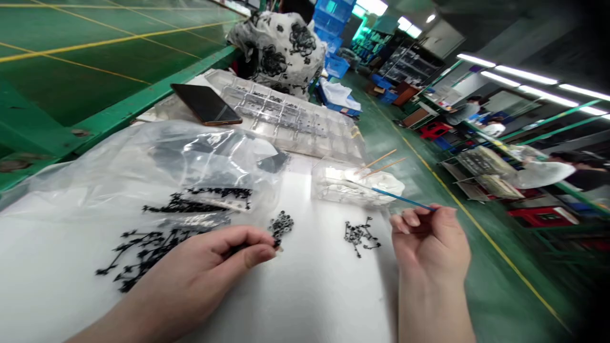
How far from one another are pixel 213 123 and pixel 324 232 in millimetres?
346

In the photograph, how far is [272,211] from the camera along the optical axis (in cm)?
26.3

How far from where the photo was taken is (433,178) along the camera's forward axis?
2.774 meters

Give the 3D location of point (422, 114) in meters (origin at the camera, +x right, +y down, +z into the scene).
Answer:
(2.850, -1.783, 3.512)

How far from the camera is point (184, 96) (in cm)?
30.6

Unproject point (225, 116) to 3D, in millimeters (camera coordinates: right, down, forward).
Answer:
(-165, -154, 315)

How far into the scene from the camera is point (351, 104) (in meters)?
1.424

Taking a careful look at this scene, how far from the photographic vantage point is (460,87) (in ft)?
12.447

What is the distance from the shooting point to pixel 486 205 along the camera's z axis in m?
3.319

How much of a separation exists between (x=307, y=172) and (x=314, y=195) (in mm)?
87

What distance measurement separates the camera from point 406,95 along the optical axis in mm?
4066

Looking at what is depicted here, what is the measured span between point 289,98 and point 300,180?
0.476 m

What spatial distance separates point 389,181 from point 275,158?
0.285 m

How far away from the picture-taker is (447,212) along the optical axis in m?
0.197

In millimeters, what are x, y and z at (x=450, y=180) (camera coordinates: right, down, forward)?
(3098, 247, 3079)

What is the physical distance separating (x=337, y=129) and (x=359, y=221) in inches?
16.02

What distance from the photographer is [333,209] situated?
1.071ft
